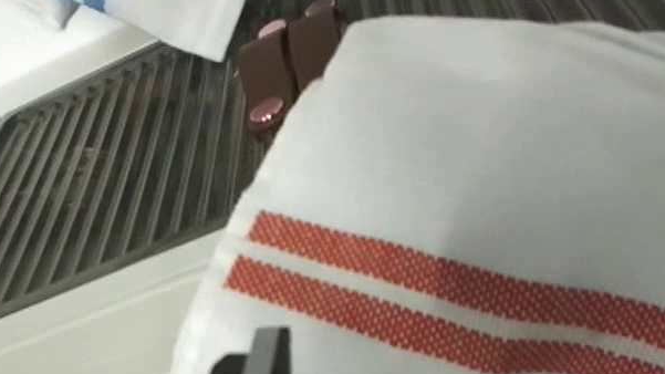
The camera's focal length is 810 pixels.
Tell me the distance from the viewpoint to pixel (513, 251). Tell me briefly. The camera is separated from pixel (513, 251) by 20.9 centimeters.
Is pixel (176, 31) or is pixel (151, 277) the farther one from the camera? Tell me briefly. Of pixel (176, 31) and pixel (151, 277), the more remote from the camera is pixel (176, 31).
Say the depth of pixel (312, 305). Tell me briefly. Pixel (312, 305) has a depth from the camera of 21.6 centimeters.
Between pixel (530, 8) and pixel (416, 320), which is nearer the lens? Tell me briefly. Looking at pixel (416, 320) and pixel (530, 8), the camera sits closer to pixel (416, 320).
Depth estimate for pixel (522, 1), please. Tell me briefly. The distance between the lens and pixel (522, 1) is 32.5 centimeters.
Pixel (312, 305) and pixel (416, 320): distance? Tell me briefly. A straight line from pixel (312, 305) to pixel (416, 320) would be 2.8 centimeters long.
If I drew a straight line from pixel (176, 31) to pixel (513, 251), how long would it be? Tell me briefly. As the crow flies, pixel (176, 31) to pixel (513, 251) is 25.3 centimeters.
